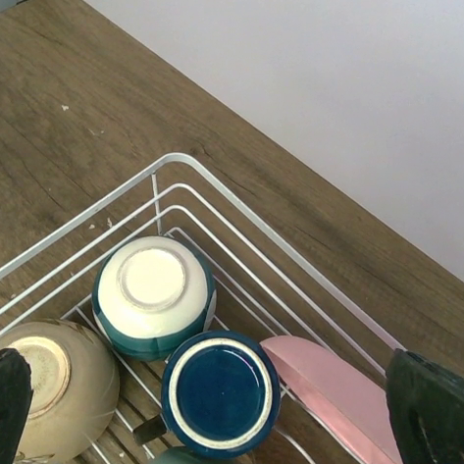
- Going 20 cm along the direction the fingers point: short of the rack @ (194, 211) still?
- Yes.
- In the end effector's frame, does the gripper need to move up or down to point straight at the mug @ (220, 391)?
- Down.
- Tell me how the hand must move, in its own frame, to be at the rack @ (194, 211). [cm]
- 1.5 cm to the left, 9.2 cm down and 34.4 cm forward.
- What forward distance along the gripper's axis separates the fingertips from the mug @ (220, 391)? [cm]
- 11.8 cm.
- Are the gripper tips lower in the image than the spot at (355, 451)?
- No.
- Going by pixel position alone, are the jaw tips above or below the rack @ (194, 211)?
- Below.
